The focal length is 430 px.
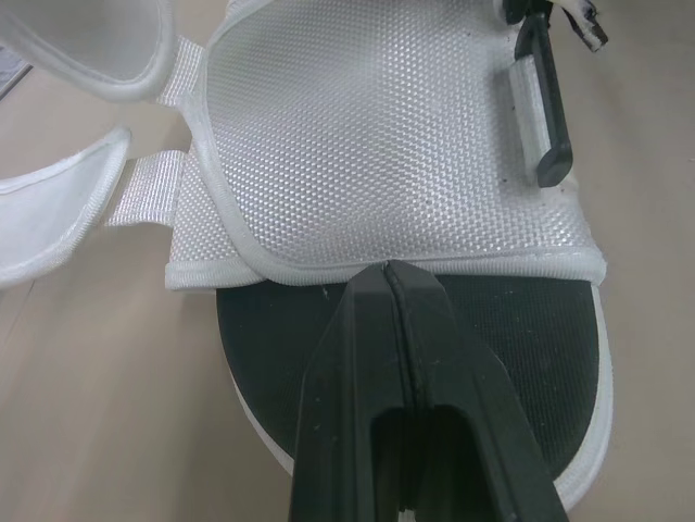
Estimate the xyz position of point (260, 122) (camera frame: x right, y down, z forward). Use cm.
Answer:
(-2.7, -4.1, 12.7)

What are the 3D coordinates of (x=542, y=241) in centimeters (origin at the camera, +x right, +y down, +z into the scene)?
(4.3, -0.4, 9.4)

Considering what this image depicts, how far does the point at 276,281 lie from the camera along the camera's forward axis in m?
0.11

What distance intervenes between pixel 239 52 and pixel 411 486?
13.2cm

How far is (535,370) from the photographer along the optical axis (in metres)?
0.09

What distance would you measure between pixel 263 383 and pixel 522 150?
83 mm

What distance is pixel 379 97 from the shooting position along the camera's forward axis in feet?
0.37

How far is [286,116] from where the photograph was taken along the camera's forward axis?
0.12m

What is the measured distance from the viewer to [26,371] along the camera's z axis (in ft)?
0.63

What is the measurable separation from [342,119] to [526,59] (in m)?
0.05

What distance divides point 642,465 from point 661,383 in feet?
0.07

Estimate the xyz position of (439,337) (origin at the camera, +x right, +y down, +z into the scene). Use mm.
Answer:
(13, 11, 64)

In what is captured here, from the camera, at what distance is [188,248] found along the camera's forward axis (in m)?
0.13

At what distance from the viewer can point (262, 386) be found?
0.11m

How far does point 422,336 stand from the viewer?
0.06 metres

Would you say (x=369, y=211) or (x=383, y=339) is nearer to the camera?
(x=383, y=339)

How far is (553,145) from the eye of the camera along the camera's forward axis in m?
0.09

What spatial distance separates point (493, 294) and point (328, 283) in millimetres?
40

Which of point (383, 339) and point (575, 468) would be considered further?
point (575, 468)

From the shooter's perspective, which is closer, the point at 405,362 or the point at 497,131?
the point at 405,362

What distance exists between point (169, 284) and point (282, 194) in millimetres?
42
